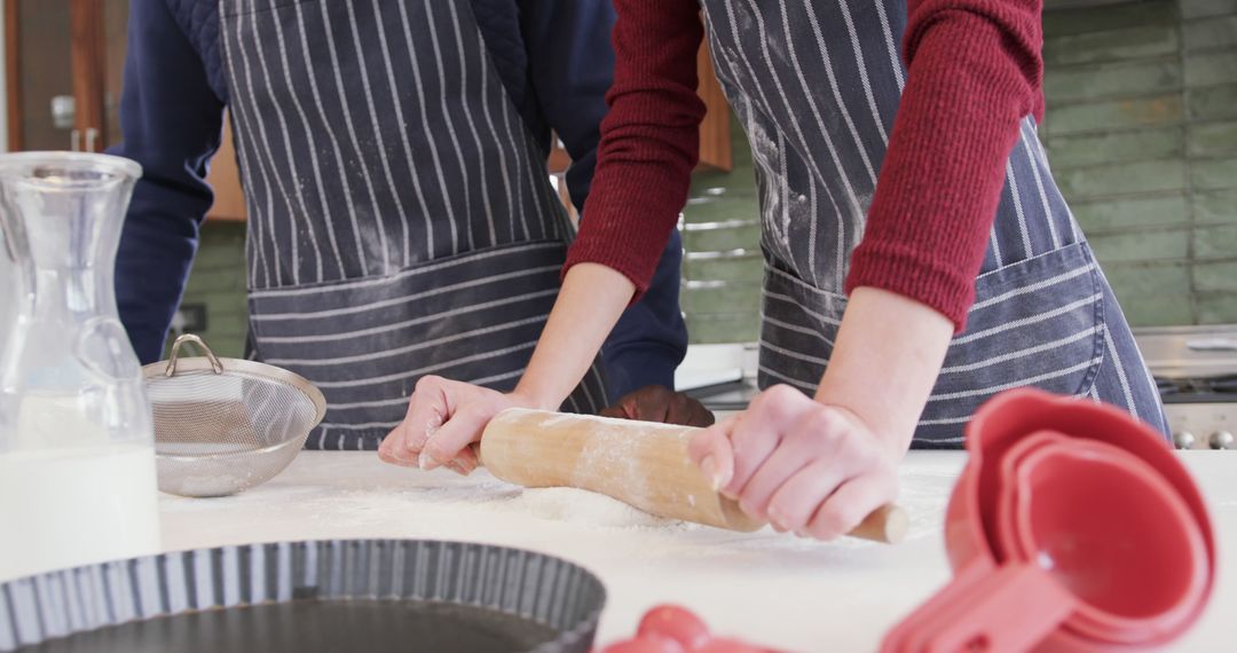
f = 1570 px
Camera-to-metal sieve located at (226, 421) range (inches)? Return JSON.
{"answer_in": 47.7}
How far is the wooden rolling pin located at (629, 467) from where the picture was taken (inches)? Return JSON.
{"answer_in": 38.2}
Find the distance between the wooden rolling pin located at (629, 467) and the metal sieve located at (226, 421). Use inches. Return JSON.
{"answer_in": 15.5}
